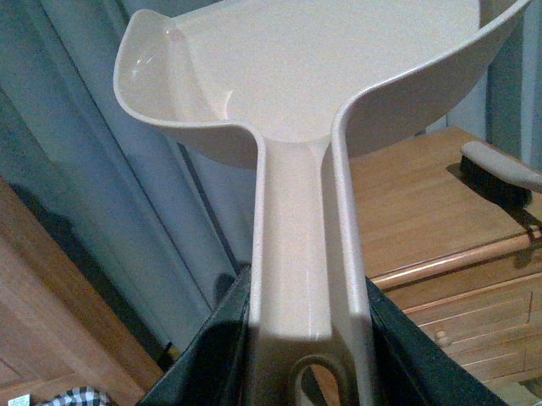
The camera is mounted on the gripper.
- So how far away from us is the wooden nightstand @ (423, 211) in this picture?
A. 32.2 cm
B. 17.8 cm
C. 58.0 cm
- C. 58.0 cm
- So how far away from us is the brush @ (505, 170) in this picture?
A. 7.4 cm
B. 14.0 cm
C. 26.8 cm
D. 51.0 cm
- D. 51.0 cm
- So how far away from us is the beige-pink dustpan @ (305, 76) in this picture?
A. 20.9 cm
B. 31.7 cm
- A. 20.9 cm
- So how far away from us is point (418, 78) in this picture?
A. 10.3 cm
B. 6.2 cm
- A. 10.3 cm
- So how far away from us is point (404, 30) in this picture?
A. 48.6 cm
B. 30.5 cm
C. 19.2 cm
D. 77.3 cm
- C. 19.2 cm
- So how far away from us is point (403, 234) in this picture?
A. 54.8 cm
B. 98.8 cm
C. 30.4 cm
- A. 54.8 cm
